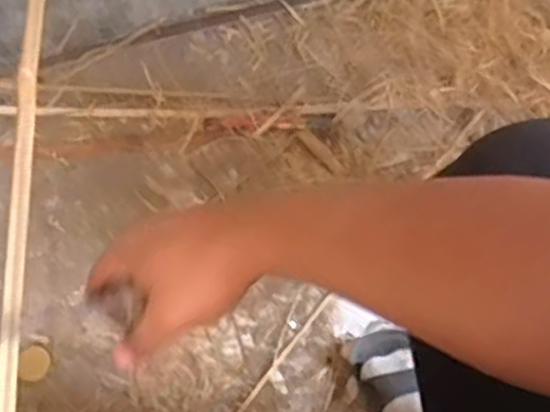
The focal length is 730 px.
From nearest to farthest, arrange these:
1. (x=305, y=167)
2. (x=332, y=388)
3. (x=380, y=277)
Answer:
(x=380, y=277), (x=332, y=388), (x=305, y=167)

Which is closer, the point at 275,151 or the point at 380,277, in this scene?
the point at 380,277

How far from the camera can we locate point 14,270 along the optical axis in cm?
44.1

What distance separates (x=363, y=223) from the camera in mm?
385

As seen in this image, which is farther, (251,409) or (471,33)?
(471,33)

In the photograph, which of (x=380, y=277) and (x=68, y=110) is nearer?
(x=380, y=277)

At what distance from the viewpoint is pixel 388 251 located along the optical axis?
382 mm

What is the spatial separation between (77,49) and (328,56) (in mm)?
341

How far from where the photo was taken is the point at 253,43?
989mm

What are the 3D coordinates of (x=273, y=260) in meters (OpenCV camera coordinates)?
(-0.001, 0.030, 0.405)

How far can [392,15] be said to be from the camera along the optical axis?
974 millimetres

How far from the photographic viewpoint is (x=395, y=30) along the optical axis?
3.155ft

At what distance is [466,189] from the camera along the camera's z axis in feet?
1.204

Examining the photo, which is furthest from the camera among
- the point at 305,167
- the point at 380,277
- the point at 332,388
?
the point at 305,167

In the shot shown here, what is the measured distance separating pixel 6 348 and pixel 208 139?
0.550 meters

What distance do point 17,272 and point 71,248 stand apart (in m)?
0.443

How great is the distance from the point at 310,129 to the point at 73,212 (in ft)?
1.031

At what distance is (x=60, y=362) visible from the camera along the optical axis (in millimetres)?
811

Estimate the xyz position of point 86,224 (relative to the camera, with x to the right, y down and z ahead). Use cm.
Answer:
(-23.2, 2.3, 89.1)

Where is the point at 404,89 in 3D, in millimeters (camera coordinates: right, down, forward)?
(163, -147, 922)

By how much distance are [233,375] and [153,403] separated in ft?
0.299

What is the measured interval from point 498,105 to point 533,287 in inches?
23.92

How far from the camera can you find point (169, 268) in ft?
1.383
